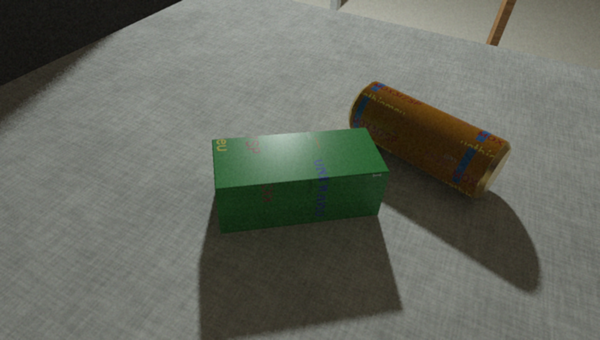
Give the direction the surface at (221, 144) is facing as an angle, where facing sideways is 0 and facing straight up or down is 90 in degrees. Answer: About 90°.
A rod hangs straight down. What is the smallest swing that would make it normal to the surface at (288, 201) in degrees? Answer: About 90°.
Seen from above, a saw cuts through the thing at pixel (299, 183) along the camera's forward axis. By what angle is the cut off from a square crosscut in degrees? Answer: About 12°.
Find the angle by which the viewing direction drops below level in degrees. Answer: About 42°.
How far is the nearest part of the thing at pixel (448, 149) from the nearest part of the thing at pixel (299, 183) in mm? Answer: About 26 mm.
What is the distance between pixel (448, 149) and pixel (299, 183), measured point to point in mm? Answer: About 129 mm.
